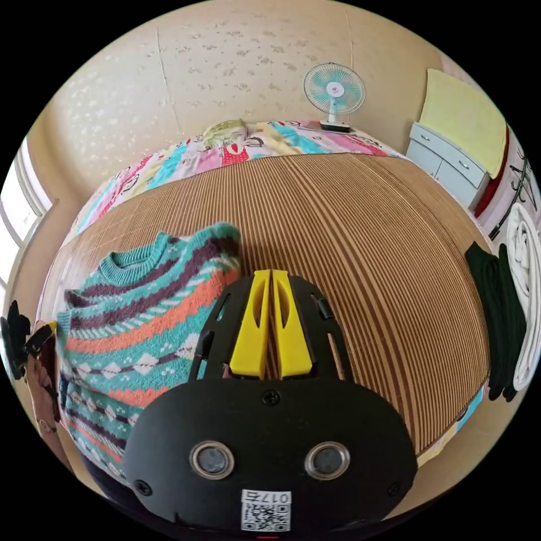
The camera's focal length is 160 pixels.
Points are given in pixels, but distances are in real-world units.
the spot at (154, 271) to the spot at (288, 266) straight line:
27.9 centimetres
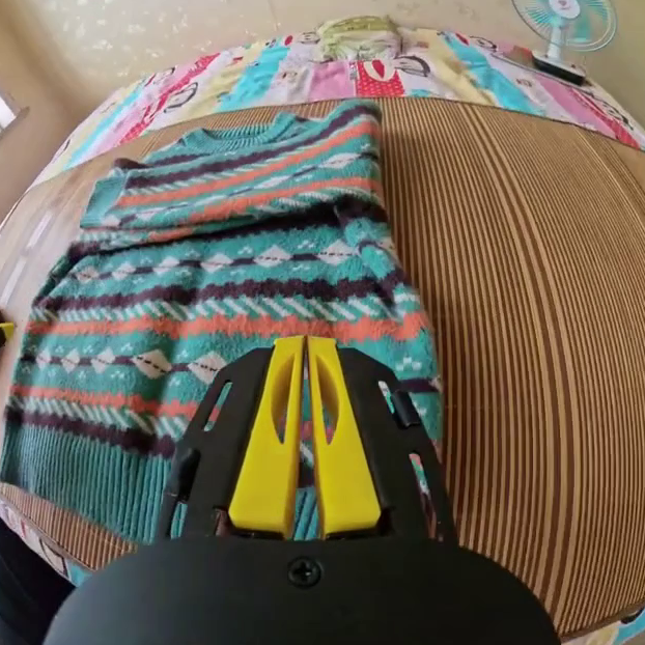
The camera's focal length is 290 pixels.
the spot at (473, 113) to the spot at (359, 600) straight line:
81.9 centimetres
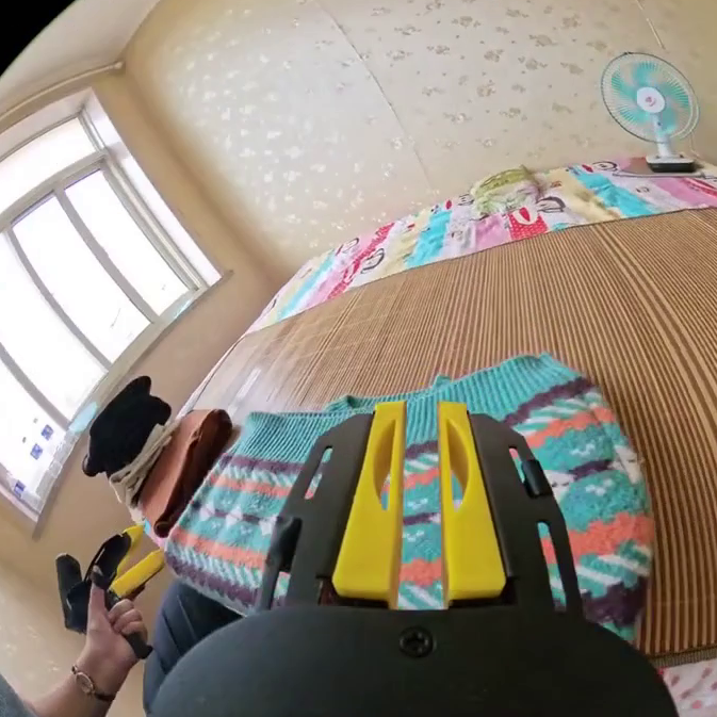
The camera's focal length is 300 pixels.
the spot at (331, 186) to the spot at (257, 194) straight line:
60.1 centimetres
